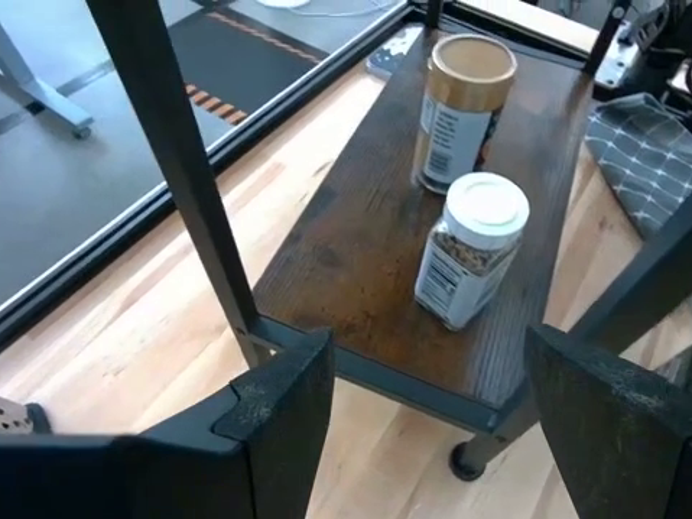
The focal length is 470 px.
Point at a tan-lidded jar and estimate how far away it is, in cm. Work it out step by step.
Location: (463, 107)
Opposite edges: (423, 185), (485, 36)
Size in the image = √((485 − 423)² + (185 − 36)²) = 161 px
Real size ≈ 12.2 cm
Distance = focal length × real size / size in the image = 470 × 12.2 / 161 = 35.6 cm
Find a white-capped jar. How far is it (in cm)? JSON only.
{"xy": [474, 249], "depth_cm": 26.9}
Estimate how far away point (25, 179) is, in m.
1.564
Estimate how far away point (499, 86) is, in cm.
32.1
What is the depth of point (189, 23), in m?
2.153
